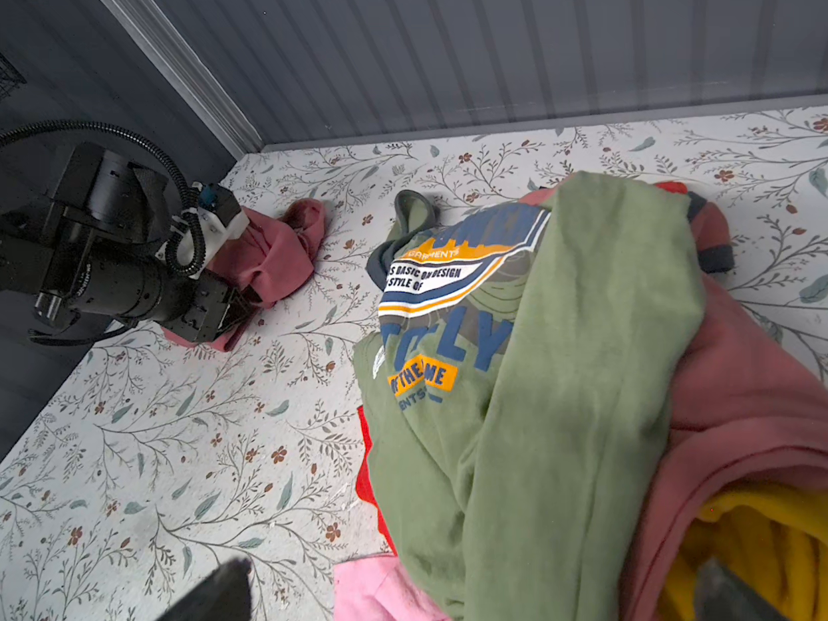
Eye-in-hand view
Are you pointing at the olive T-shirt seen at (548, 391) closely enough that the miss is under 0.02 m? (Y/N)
N.
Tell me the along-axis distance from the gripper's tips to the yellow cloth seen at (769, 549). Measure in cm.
About 7.6 cm.
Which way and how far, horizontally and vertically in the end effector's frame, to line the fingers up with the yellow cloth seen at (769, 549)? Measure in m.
Right by 0.137 m and down by 0.087 m.
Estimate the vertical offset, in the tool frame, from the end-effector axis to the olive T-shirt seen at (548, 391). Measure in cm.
Down by 2.6 cm.
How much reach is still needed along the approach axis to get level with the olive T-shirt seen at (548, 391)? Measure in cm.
About 10.5 cm.
